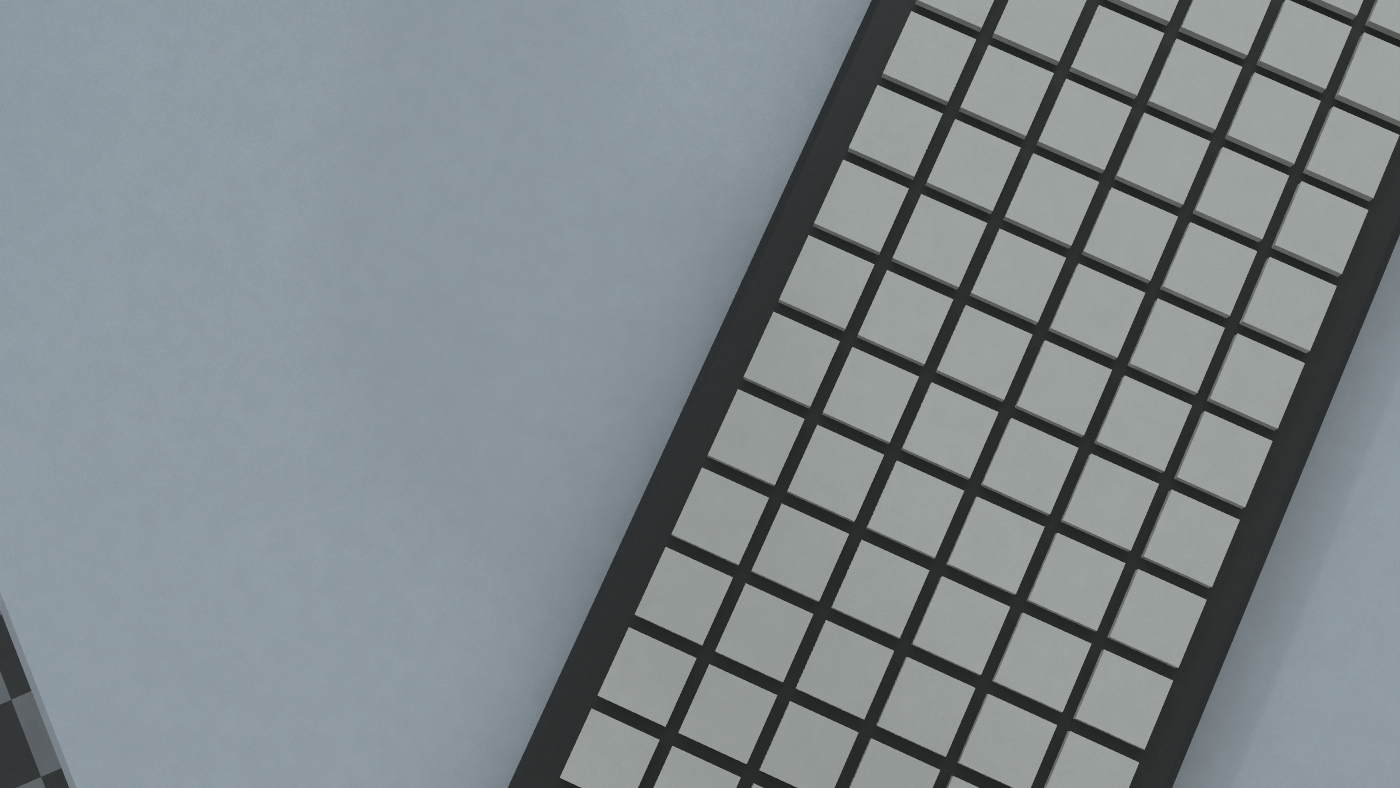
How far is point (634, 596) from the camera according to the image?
0.458m

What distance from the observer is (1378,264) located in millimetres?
471

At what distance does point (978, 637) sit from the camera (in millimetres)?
454

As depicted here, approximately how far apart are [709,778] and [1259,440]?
14.0 cm

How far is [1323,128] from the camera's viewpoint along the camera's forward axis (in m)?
0.474

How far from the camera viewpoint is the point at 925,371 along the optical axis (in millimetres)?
467

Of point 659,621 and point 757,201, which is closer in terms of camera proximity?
point 659,621

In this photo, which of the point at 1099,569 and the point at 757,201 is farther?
the point at 757,201

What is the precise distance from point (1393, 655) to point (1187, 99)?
0.132m

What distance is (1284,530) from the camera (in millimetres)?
475

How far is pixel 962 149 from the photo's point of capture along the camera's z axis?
1.547 ft

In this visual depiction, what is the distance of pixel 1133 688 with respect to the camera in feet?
1.485

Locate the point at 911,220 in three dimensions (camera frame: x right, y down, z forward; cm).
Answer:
(4.7, -3.8, 46.9)

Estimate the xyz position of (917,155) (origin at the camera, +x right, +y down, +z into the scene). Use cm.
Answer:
(4.9, -5.3, 47.1)

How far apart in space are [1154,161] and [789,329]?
0.090 metres

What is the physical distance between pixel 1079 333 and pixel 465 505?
0.142 m

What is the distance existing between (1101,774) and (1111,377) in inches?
3.40

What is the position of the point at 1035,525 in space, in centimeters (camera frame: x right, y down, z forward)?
(7.3, 2.9, 45.8)

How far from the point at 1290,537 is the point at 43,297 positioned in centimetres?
28.8

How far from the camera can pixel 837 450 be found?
46.1 centimetres
